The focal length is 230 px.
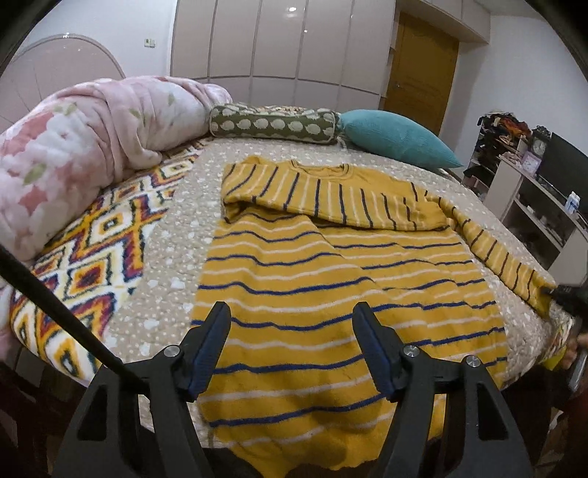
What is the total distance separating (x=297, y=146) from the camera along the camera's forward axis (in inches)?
24.68

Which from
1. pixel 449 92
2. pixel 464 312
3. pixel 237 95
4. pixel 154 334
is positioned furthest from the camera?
pixel 449 92

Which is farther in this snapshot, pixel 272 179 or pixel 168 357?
pixel 272 179

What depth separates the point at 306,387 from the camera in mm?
147

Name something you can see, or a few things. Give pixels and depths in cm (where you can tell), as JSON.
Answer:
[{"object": "green bolster", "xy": [272, 123], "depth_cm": 61.0}, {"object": "yellow sweater", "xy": [331, 272], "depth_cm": 23.2}, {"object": "teal pillow", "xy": [397, 136], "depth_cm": 58.4}, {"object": "pink blanket", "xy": [74, 147]}]

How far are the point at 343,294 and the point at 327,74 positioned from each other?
88.36 inches

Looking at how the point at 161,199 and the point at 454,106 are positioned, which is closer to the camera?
the point at 161,199

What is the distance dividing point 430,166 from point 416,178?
14.0 cm

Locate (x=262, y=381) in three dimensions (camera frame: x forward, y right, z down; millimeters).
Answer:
(146, -22, 100)

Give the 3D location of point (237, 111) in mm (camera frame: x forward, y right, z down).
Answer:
(600, -170, -421)

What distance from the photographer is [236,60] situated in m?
1.547

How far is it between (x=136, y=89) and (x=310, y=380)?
61.1cm

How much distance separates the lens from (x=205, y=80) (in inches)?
65.14

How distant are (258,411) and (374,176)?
19.23 inches

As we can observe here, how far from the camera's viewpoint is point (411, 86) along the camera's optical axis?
6.968ft

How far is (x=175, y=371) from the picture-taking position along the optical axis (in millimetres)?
67

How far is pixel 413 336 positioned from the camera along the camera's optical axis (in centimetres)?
17.2

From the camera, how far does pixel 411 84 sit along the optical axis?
210.3 cm
